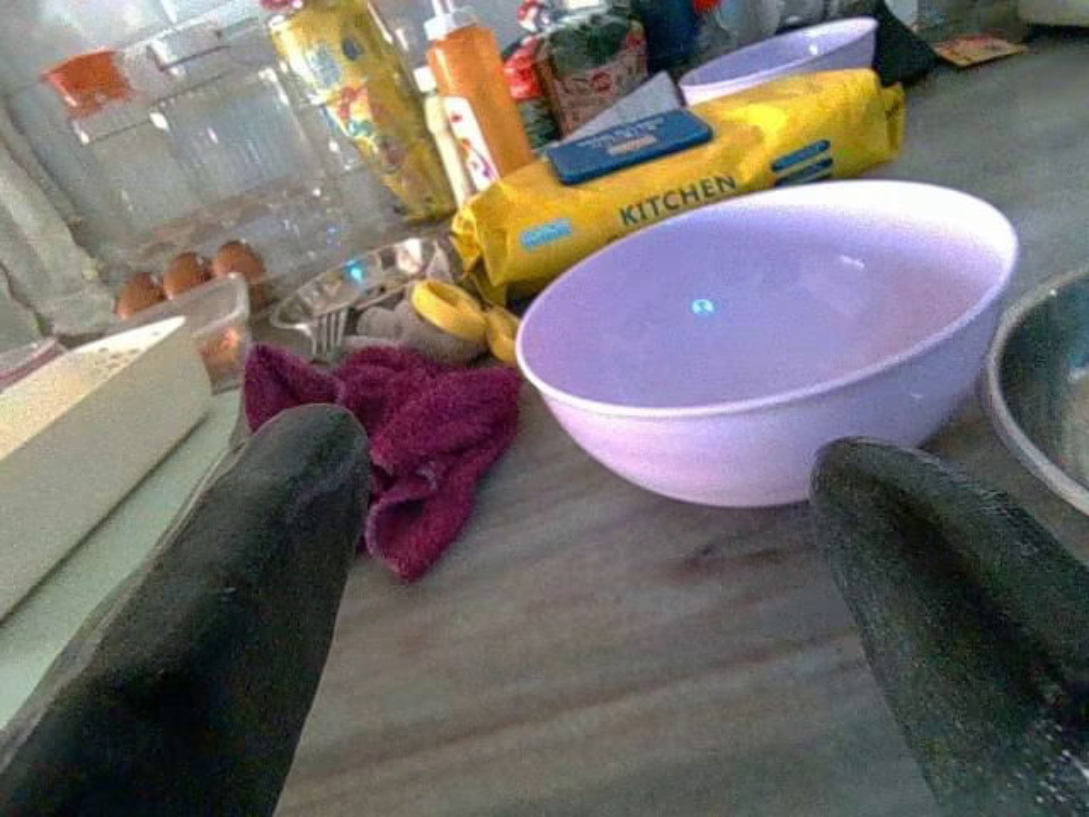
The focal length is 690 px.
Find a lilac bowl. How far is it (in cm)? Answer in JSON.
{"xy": [761, 327], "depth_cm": 24.2}
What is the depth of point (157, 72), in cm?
63.5
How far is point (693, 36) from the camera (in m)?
0.563
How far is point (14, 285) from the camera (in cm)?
76.3
